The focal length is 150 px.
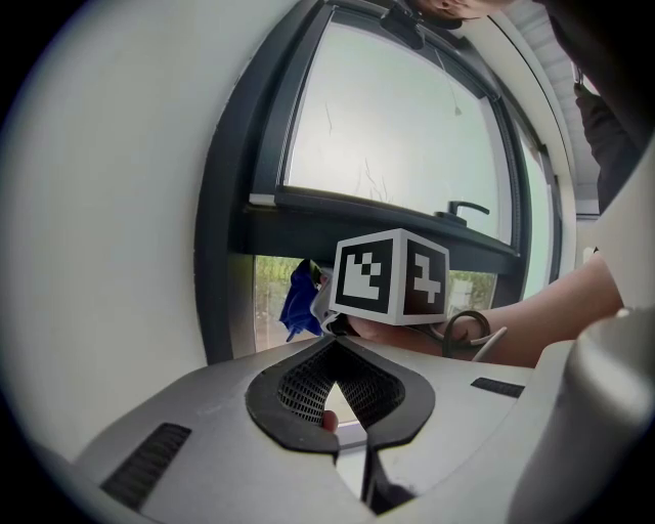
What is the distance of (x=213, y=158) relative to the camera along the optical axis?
0.447ft

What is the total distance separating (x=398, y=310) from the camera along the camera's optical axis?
87mm

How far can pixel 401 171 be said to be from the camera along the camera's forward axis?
30.4cm

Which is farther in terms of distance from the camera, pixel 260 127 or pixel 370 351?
pixel 260 127

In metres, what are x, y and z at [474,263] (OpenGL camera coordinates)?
(0.364, -0.010, -0.313)

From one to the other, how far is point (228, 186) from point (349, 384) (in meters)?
0.22

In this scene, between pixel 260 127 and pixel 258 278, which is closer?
pixel 260 127

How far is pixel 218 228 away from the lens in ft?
0.49

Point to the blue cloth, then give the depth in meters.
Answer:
(301, 302), 0.260 meters

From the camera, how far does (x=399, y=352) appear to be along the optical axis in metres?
0.08

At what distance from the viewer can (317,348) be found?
0.298ft

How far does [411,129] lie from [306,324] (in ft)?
1.69

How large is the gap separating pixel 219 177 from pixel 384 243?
0.19 m

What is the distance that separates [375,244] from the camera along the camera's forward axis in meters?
0.11

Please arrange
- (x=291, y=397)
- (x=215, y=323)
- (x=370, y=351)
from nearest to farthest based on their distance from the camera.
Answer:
(x=291, y=397)
(x=370, y=351)
(x=215, y=323)

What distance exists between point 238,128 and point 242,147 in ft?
0.10

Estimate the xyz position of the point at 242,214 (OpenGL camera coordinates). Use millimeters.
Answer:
(-117, 59, -182)

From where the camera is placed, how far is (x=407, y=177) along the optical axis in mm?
308
